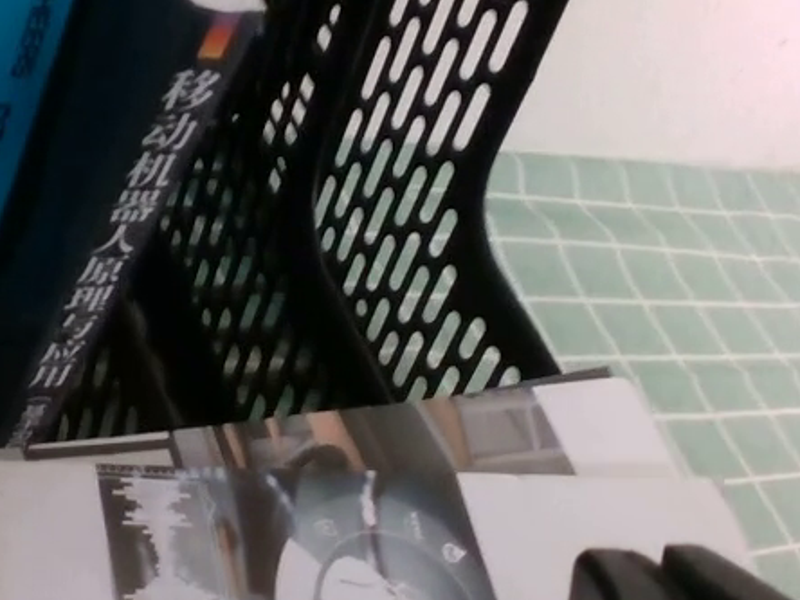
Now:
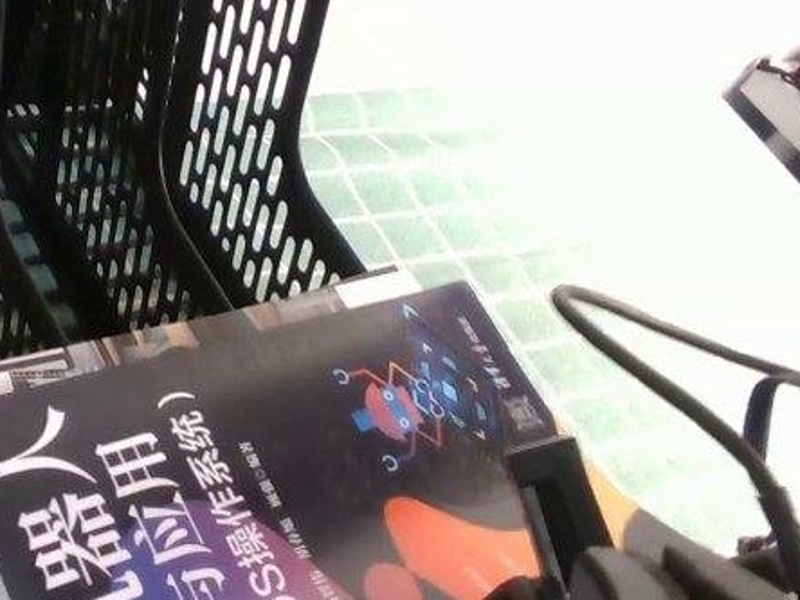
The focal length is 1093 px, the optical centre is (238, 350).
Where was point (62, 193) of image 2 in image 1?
[170, 218]
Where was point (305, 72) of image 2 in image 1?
[509, 108]
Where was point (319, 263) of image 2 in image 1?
[492, 350]
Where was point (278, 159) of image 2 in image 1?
[452, 213]
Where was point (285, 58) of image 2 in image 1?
[483, 88]
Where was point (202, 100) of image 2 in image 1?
[357, 129]
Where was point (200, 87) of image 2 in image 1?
[357, 113]
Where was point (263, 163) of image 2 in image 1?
[430, 215]
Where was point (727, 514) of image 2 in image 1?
out of view
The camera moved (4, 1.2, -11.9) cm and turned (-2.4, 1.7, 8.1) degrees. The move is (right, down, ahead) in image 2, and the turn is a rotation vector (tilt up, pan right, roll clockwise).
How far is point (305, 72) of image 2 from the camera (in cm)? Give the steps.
In image 1: (509, 108)
Lens distortion: small
With the camera's turn undone = (509, 108) rotated by (2.4, -1.7, -8.1) degrees = (438, 28)
Disparity in x = 438 - 305 = 133 px
Pixels from centre = 438 - 238 = 200 px
Depth = (focal length * move right - pixels from centre * move ahead) / disparity = (1093 * 4 - 200 * (-11.9)) / 133 = (4372 - (-2380)) / 133 = 6752 / 133 = 50.8 cm
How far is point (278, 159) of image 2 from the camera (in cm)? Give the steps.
In image 1: (452, 213)
Lens distortion: small
With the camera's turn undone = (452, 213) rotated by (2.4, -1.7, -8.1) degrees = (395, 141)
Disparity in x = 395 - 278 = 117 px
Pixels from centre = 395 - 238 = 157 px
Depth = (focal length * move right - pixels from centre * move ahead) / disparity = (1093 * 4 - 157 * (-11.9)) / 117 = (4372 - (-1868.3)) / 117 = 6240.3 / 117 = 53.3 cm
